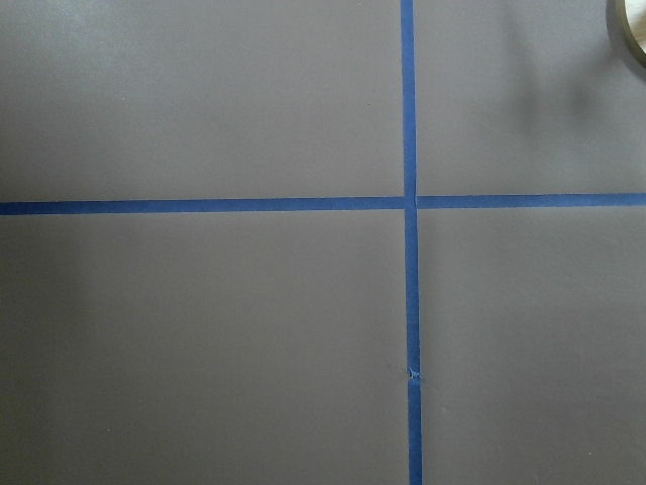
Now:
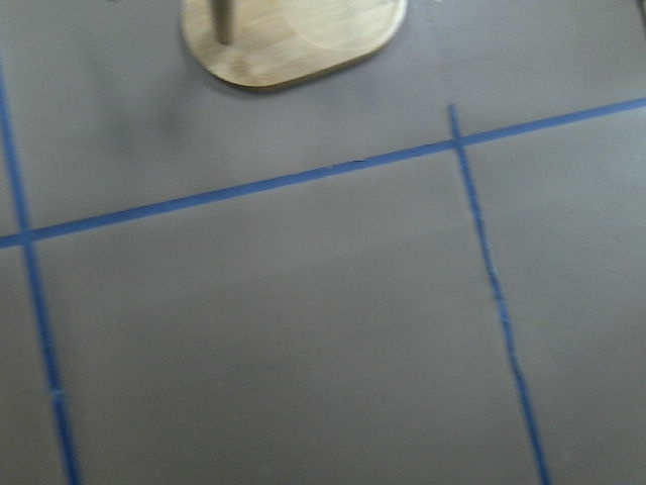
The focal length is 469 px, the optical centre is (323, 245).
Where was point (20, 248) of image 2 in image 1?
[402, 212]
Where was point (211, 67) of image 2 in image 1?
[641, 46]
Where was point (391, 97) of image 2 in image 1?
out of view
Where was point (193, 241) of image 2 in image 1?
[582, 243]
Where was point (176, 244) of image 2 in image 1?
[563, 242]
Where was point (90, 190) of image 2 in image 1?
[483, 164]
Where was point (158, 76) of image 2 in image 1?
[576, 49]
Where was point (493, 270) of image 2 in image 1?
out of view
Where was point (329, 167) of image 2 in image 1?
out of view
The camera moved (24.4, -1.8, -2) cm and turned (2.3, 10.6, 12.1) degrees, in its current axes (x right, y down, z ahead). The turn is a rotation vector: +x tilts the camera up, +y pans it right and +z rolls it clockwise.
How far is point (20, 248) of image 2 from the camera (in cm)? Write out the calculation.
Same point in image 1: (402, 212)
Lens distortion: small
With the camera's turn undone = (402, 212) rotated by (-2.3, -10.6, -12.1) degrees = (308, 225)
Parallax in x = 308 − 20 = 288 px
Pixels from centre = 308 − 323 = -15 px
Depth = (focal length × move right − pixels from centre × move ahead) / parallax = (469 × 24.4 − (-15) × (-2)) / 288 = (11443.6 − 30) / 288 = 11413.6 / 288 = 39.6 cm
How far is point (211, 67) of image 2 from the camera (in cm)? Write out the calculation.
Same point in image 1: (641, 46)
Lens distortion: small
With the camera's turn undone = (641, 46) rotated by (-2.3, -10.6, -12.1) degrees = (484, 38)
Parallax in x = 484 − 211 = 273 px
Pixels from centre = 484 − 323 = 161 px
Depth = (focal length × move right − pixels from centre × move ahead) / parallax = (469 × 24.4 − 161 × (-2)) / 273 = (11443.6 − (-322)) / 273 = 11765.6 / 273 = 43.1 cm
